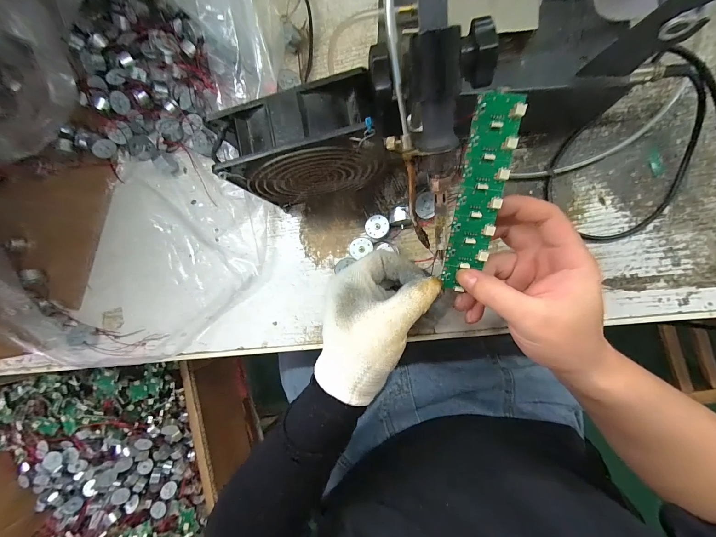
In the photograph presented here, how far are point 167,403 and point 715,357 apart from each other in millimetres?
1221

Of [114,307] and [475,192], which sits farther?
[114,307]

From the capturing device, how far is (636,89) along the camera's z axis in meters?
0.274

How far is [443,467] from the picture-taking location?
32.8cm

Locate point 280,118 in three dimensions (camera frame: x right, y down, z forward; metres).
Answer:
(-0.051, -0.100, 0.203)

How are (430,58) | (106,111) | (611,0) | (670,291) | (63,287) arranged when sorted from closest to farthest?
1. (430,58)
2. (611,0)
3. (670,291)
4. (106,111)
5. (63,287)

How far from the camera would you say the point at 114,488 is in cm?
47.0

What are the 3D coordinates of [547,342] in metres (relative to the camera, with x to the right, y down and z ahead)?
(0.125, 0.049, 0.200)

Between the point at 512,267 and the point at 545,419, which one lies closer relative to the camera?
the point at 512,267

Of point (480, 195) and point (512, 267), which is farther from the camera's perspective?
point (512, 267)

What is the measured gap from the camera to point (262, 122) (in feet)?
0.695

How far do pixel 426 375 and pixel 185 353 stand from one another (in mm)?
287

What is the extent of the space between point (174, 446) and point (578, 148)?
0.697 m

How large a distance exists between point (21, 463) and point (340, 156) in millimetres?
673

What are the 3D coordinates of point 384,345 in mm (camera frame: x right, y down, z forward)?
(19, 54, 212)

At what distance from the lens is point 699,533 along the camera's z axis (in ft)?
0.761

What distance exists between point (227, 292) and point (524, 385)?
14.44 inches

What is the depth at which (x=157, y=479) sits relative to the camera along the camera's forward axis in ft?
1.611

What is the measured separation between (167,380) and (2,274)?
0.804ft

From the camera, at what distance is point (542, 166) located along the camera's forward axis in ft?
0.938

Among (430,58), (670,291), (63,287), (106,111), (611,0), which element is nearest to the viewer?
(430,58)

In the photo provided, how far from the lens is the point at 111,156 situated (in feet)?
1.155

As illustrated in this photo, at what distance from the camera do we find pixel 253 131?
214 millimetres
